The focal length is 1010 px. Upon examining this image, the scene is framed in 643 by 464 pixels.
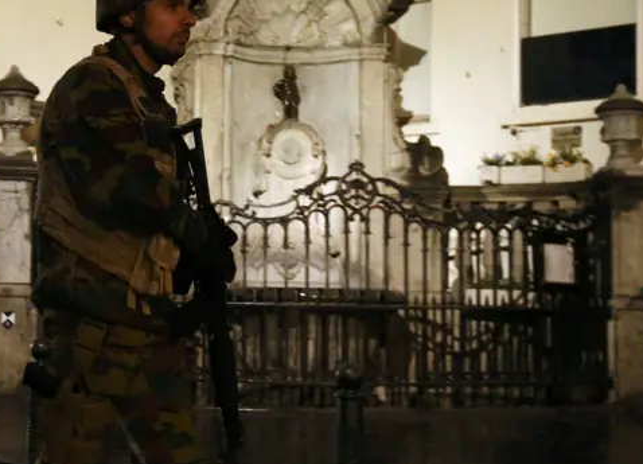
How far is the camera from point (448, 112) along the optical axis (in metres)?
13.4

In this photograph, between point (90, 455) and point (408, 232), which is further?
point (408, 232)

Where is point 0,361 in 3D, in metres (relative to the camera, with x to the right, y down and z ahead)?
(-3.23, 1.30, 10.10)

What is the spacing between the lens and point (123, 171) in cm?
282

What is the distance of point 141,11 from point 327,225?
6298mm

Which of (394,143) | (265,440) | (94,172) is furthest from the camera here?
(394,143)

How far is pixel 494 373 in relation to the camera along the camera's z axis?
965 centimetres

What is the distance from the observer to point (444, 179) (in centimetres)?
1115

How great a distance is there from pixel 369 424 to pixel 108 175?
6.12 m

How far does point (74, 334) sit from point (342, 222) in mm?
8725

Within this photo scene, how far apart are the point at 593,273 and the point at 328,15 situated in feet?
14.1

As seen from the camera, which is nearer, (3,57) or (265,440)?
(265,440)

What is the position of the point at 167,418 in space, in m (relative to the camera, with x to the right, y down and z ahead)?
(-0.45, 0.54, 2.92)

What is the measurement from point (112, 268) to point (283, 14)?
958 cm

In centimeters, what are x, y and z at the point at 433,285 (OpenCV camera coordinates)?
(120, 58, 1092)

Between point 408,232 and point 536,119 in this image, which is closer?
point 408,232

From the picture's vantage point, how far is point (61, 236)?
2.91 m

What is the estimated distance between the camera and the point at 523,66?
1316 centimetres

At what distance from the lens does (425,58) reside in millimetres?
13995

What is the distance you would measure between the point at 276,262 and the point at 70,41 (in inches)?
148

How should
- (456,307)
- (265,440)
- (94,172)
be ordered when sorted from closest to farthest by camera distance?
(94,172) < (265,440) < (456,307)

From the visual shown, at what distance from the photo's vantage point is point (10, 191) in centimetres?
1013

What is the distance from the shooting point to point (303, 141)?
11789 millimetres
